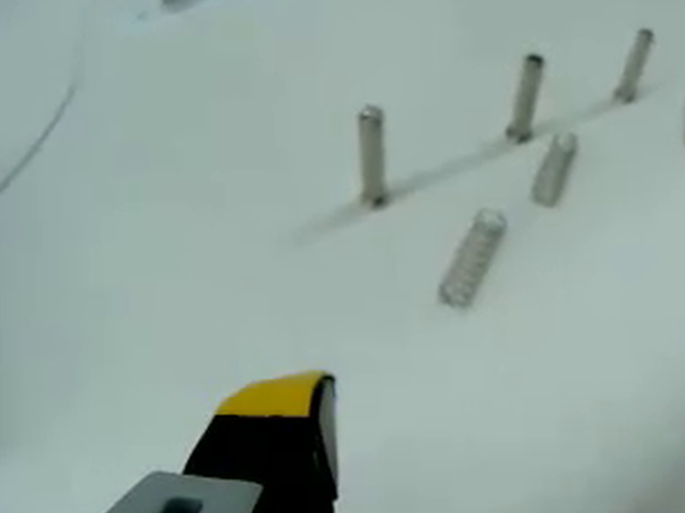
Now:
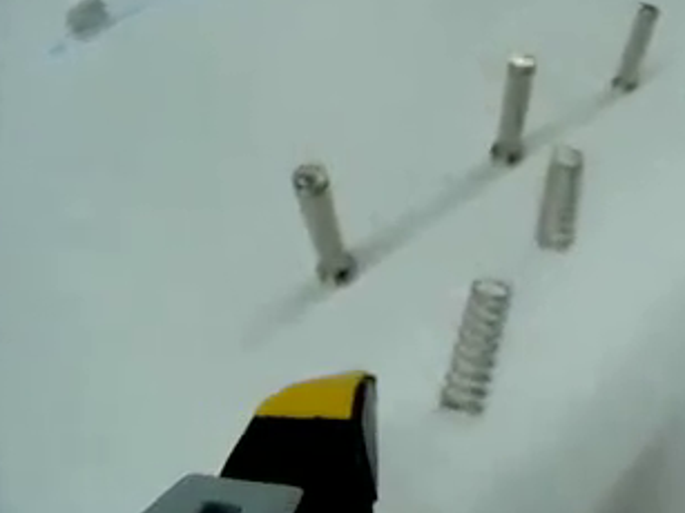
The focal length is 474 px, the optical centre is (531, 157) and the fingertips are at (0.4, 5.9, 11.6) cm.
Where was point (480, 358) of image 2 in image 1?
[472, 272]
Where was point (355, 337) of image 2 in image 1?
[380, 246]
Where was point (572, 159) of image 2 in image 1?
[569, 144]
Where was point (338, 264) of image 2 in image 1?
[376, 193]
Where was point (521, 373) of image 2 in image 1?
[504, 287]
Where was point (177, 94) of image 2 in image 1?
[252, 64]
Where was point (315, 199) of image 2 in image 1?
[373, 129]
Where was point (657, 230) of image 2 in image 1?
[632, 205]
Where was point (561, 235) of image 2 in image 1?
[552, 196]
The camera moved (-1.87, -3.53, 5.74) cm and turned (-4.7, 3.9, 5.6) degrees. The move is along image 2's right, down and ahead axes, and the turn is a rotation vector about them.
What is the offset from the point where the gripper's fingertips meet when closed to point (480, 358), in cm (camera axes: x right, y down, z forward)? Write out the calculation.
Same point in image 1: (472, 272)
Lens distortion: too large to triangulate
Depth by eye ≈ 16.5 cm
Right of the camera ≈ -1.9 cm
Down from the camera ≈ 7.5 cm
Offset = (right, down, depth) - fingertips = (-1.9, 7.5, 16.5) - (0.4, 5.9, 11.6) = (-2.3, 1.6, 4.9) cm
Is that point where the fingertips would close? no
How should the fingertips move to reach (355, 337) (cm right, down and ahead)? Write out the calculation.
Same point in image 1: (380, 246)
Lens distortion: too large to triangulate
Depth by eye ≈ 16.2 cm
Right of the camera ≈ -6.7 cm
Down from the camera ≈ 6.8 cm
Offset = (right, down, depth) - fingertips = (-6.7, 6.8, 16.2) - (0.4, 5.9, 11.6) = (-7.1, 0.9, 4.6) cm
Is that point where the fingertips would close? no
